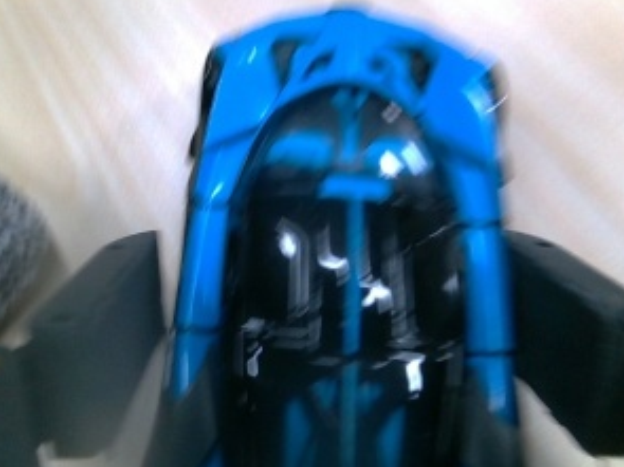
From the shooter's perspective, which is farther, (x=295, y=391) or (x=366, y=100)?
(x=366, y=100)

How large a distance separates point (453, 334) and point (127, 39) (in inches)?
4.78

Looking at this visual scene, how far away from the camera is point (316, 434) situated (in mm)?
65

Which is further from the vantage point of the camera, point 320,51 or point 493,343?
point 320,51

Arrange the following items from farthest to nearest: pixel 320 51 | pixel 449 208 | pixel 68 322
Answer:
pixel 320 51
pixel 449 208
pixel 68 322

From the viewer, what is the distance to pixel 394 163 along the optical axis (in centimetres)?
9.4

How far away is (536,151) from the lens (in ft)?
0.413

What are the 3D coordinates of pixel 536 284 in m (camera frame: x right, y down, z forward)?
(0.036, 0.008, 0.077)

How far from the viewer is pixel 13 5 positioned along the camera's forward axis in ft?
0.441

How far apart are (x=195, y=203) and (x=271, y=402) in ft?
0.135

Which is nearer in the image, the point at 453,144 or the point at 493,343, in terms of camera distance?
the point at 493,343

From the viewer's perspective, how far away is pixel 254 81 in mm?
101

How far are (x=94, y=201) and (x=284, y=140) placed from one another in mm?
54

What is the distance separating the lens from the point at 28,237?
10.2 centimetres

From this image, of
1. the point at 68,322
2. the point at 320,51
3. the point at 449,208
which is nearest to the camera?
the point at 68,322

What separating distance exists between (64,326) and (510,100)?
12.4 centimetres

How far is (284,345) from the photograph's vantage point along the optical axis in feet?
0.221

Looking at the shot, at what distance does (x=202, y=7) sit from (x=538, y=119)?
103mm

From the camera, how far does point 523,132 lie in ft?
0.418

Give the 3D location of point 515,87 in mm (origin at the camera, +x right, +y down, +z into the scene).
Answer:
(57, -41, 132)

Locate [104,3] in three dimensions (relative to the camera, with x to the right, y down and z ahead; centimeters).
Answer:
(-6.4, -7.1, 13.6)

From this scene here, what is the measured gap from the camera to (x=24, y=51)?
12.9 centimetres
